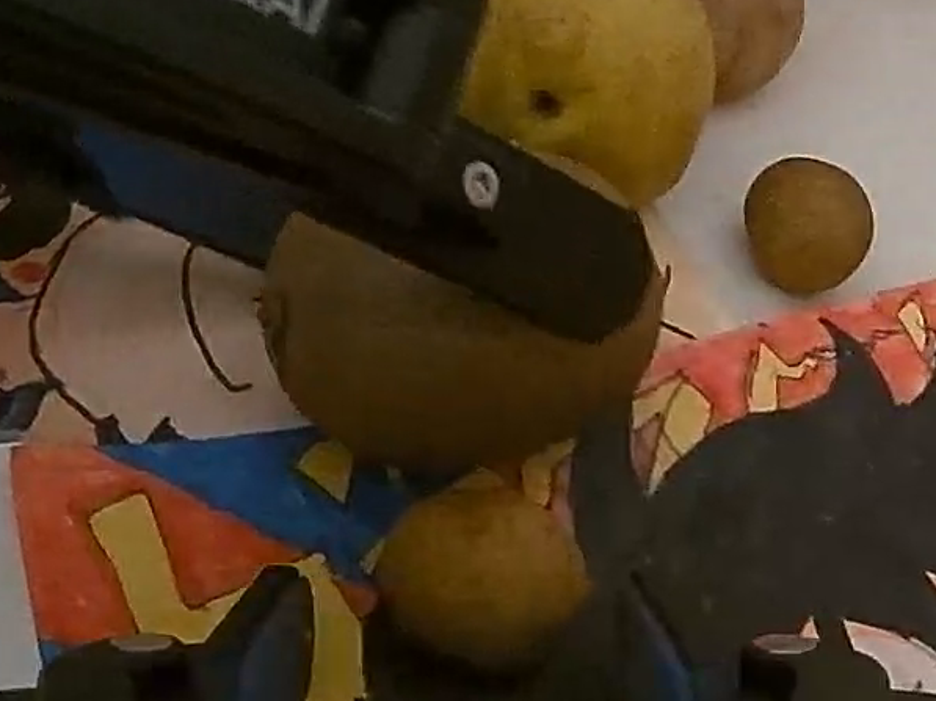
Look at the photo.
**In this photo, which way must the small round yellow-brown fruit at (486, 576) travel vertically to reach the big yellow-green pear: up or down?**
Up.

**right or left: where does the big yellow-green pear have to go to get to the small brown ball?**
Right.

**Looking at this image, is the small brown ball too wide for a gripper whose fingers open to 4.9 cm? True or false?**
False.

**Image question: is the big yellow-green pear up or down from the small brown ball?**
Up.

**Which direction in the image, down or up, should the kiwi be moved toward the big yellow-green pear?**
Up.

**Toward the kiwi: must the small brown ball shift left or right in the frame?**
Left.

